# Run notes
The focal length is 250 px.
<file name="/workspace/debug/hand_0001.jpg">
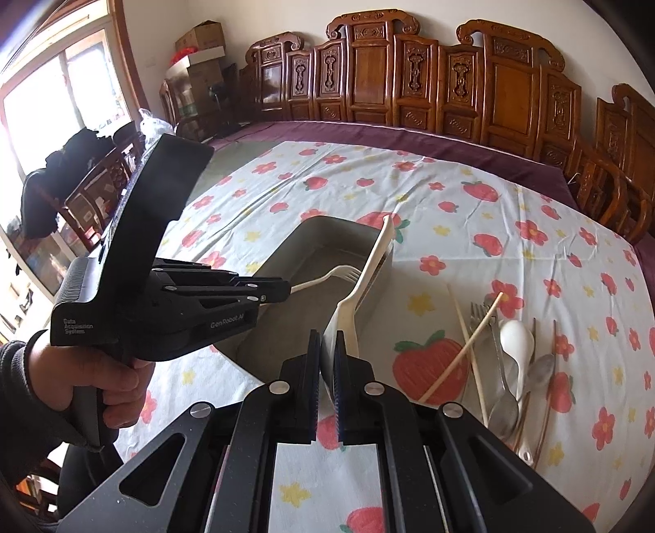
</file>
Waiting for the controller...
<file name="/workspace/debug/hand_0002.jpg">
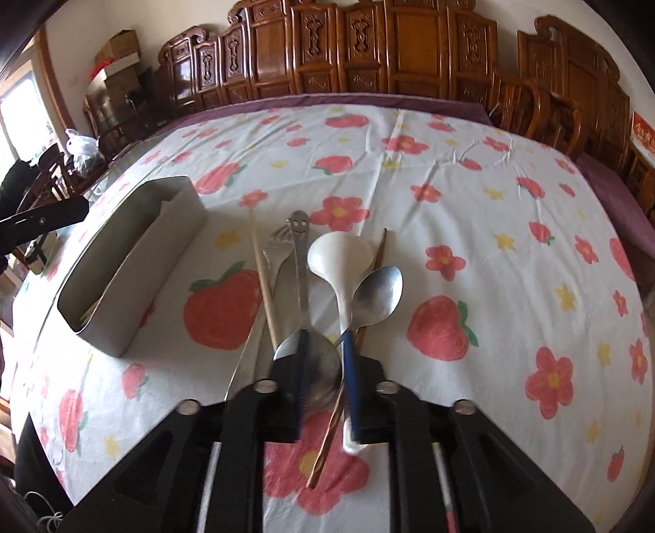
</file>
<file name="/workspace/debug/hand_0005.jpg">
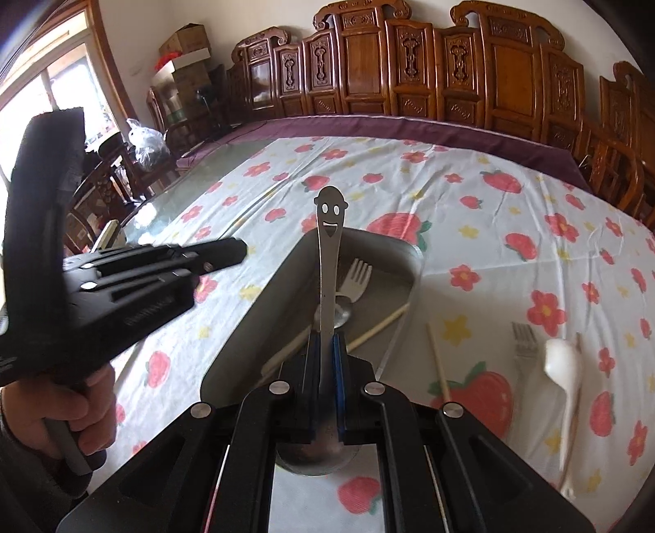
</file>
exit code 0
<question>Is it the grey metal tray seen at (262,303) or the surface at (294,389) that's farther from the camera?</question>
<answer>the grey metal tray seen at (262,303)</answer>
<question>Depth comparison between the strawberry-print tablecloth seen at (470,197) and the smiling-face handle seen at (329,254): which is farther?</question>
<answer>the strawberry-print tablecloth</answer>
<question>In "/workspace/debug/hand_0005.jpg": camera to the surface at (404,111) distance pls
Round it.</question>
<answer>37 inches</answer>
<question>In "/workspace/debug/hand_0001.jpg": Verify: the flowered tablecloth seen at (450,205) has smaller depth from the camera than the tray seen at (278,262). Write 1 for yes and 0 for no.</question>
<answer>0</answer>
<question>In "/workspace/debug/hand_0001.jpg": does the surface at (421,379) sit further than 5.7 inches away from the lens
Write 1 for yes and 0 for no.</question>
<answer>1</answer>
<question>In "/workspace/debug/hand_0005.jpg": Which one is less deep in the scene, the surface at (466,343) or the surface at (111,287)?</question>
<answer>the surface at (111,287)</answer>
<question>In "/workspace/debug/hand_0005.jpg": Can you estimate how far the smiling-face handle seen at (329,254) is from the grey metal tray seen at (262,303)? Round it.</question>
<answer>4 inches</answer>
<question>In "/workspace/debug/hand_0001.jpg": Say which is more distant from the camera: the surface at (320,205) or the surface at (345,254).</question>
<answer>the surface at (320,205)</answer>
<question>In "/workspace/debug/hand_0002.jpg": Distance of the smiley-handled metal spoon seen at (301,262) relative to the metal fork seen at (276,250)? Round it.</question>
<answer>1 inch</answer>
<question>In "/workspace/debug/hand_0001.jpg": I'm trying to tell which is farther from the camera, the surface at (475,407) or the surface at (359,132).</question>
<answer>the surface at (359,132)</answer>
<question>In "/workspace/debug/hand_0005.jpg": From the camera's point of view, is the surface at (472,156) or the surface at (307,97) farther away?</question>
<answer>the surface at (307,97)</answer>
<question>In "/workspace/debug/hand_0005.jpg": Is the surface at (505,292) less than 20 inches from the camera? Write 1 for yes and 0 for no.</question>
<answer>1</answer>
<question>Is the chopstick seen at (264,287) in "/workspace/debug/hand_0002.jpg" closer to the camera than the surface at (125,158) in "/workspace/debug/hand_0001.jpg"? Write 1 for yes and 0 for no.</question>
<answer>1</answer>
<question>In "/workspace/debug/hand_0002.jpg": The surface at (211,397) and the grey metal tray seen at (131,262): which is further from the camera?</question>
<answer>the grey metal tray seen at (131,262)</answer>
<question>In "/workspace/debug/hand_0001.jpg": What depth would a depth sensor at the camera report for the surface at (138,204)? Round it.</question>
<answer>3 inches</answer>
